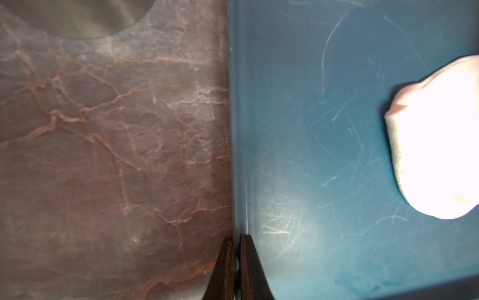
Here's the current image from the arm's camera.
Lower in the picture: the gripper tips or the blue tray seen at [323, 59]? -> The gripper tips are lower in the picture.
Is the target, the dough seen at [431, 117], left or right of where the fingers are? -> Easy: right.
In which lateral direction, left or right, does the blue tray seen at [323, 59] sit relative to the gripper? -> Right, I think.
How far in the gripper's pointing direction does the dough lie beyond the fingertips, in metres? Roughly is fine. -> Around 0.04 m forward.
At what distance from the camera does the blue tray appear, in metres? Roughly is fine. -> It's 0.10 m away.
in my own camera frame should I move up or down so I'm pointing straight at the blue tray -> The gripper should go up.
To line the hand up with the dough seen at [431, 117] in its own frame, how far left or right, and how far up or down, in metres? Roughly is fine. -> You'd move 0.12 m right and 0.06 m up.
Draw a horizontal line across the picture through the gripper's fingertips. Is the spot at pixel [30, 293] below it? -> Yes.
